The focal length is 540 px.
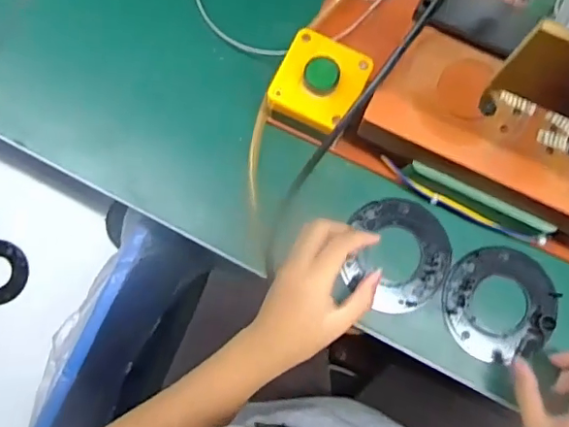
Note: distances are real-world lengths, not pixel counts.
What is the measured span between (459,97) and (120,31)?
31.4 centimetres

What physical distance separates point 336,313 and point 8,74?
36.7cm

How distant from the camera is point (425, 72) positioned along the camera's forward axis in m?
0.407

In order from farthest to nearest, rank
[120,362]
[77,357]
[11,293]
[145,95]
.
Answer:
[11,293], [120,362], [77,357], [145,95]

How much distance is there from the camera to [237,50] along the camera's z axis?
498mm

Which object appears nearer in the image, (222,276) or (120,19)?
(120,19)

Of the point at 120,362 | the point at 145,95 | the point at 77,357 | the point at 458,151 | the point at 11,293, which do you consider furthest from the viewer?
the point at 11,293

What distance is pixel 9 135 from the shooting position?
489 mm

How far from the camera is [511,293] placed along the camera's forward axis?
469mm

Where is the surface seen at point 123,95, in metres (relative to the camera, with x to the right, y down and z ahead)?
(-0.149, -0.109, 0.503)

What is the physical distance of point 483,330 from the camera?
466mm

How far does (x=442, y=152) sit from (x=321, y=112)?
3.91 inches

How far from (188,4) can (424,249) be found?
30.8 cm

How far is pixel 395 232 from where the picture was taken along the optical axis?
1.559 ft

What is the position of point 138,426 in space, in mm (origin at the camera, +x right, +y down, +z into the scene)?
(-114, 166, 423)

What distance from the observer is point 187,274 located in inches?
29.21

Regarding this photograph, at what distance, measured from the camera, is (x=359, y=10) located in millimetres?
485

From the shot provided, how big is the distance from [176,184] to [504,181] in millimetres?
276

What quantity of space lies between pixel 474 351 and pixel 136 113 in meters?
0.369

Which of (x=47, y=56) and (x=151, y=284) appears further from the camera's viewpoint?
(x=151, y=284)

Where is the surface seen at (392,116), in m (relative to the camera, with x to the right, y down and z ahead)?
(0.080, -0.072, 0.403)

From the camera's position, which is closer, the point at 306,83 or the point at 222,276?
the point at 306,83

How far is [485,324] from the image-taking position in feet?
1.531
